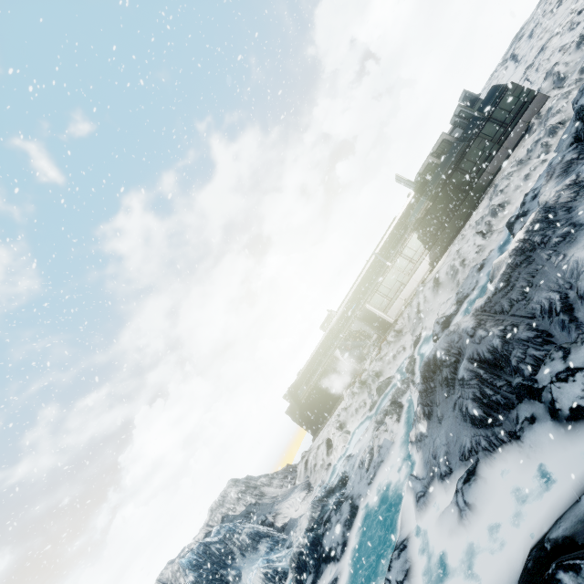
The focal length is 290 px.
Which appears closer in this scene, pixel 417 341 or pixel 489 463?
pixel 489 463

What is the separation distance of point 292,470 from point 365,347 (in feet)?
47.3

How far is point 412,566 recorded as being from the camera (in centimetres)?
722

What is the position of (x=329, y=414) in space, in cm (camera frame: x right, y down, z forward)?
(355, 1150, 2736)

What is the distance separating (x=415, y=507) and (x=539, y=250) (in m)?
8.09

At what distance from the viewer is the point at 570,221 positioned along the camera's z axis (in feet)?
25.7

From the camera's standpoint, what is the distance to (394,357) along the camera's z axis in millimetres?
20375

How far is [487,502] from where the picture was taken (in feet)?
21.0

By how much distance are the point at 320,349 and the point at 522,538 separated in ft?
81.1

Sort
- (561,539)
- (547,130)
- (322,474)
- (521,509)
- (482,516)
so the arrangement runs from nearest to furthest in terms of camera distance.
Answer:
(561,539) → (521,509) → (482,516) → (547,130) → (322,474)

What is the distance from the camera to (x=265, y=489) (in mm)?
25453

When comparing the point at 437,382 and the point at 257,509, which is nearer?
the point at 437,382

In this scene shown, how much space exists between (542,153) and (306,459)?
87.6 ft

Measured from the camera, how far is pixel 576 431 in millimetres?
5406

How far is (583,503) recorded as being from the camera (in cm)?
432

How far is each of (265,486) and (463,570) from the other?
23.3 metres

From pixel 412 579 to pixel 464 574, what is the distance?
1.53 metres

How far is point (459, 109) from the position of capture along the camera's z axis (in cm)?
2147

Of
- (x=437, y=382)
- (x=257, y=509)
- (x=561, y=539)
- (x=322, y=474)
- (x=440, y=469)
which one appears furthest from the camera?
(x=257, y=509)

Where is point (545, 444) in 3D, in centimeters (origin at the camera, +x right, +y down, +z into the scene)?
(508, 306, 586)

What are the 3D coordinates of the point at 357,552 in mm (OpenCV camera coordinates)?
(2367, 9452, 10594)

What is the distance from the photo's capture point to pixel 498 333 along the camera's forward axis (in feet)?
25.3

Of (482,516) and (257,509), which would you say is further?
(257,509)
